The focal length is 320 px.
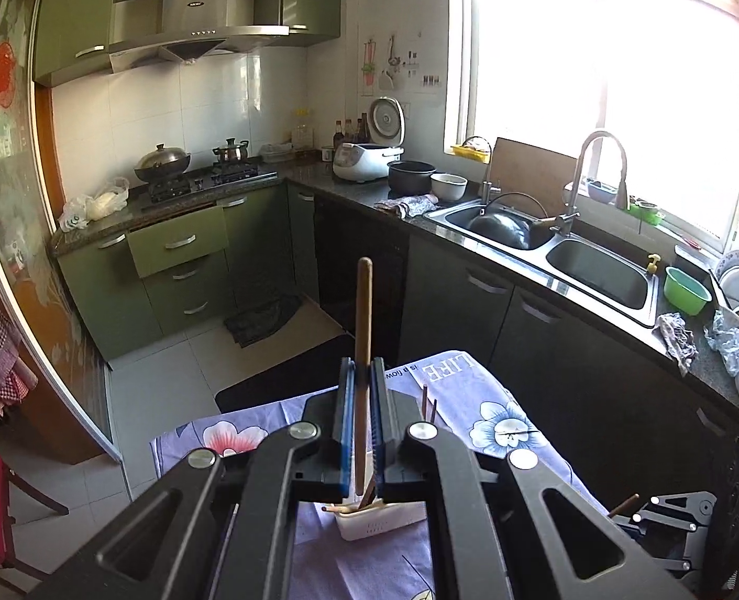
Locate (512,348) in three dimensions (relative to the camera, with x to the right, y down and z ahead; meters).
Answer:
(0.419, 0.144, 0.873)

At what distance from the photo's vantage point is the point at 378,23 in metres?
1.31

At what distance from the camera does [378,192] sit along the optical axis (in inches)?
50.40

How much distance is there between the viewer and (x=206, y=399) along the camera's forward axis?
133.7 centimetres

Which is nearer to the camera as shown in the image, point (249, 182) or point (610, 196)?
point (610, 196)

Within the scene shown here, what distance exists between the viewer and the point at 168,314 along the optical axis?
4.845 ft

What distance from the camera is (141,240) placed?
1124mm

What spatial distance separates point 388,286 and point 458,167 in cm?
69.9

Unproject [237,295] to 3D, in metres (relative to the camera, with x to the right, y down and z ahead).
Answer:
(-0.747, -0.025, 1.721)

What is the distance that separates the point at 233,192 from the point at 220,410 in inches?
40.82

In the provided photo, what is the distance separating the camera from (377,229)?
1163 mm

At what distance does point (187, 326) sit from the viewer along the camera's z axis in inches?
62.69

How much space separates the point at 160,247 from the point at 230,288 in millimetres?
516

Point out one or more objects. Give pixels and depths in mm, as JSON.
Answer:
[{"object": "holder", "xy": [378, 519], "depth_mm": 279}, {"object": "chopstick", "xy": [363, 365], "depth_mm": 117}]

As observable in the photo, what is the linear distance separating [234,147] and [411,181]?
1015 mm

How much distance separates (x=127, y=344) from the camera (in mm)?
1378

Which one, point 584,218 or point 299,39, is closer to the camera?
point 584,218

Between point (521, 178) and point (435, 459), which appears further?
point (521, 178)
